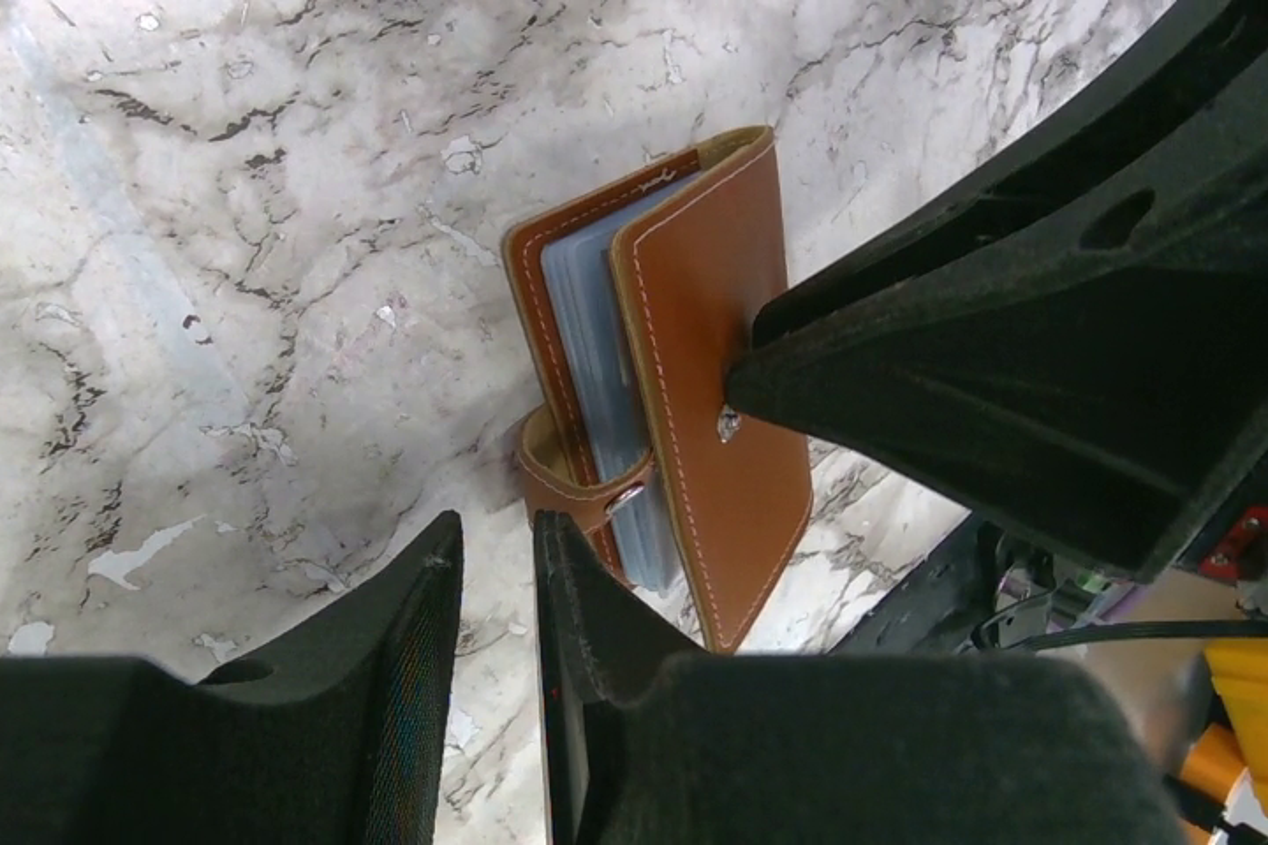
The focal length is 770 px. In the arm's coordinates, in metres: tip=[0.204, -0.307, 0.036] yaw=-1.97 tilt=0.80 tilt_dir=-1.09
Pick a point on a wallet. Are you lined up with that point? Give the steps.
Wallet: at (696, 256)
Where the gripper would land if lowered straight down: (436, 487)
Error right in the image ≈ 0.042 m
Error up in the image ≈ 0.050 m
Image right, in the arm's axes = (cos(yaw), sin(yaw)) = (cos(-1.97), sin(-1.97)) = (-0.389, -0.921)
Image up, in the arm's axes = (-sin(yaw), cos(yaw)) = (0.921, -0.389)
Move = error right * image right + error up * image up = 0.042 * (-0.389, -0.921) + 0.050 * (0.921, -0.389) = (0.030, -0.058) m
Goal = tip + move = (0.204, -0.307) + (0.030, -0.058) = (0.234, -0.365) m
Distance to move = sqrt(0.030^2 + (-0.058)^2) = 0.065 m
Lined up (within 0.02 m)? 0.065 >= 0.02, so no
